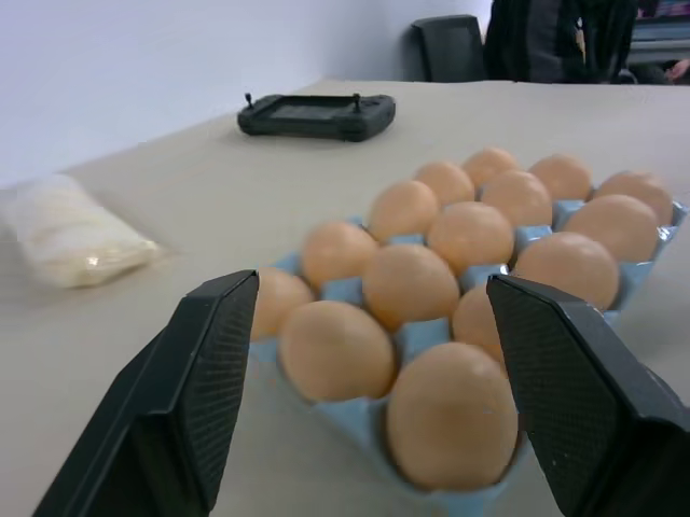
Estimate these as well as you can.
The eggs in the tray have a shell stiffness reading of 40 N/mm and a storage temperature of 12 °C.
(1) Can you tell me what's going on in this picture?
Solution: Two black gripper fingers reach toward a light blue tray of brown eggs on a pale table, with a white plastic-looking packet and a black handheld device nearby.
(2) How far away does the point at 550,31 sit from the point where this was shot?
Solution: 94.1cm.
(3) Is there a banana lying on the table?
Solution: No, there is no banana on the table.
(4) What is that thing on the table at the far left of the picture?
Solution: It is a whitish packet that looks like it is wrapped in clear plastic.
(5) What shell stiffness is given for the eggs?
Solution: 40 N/mm
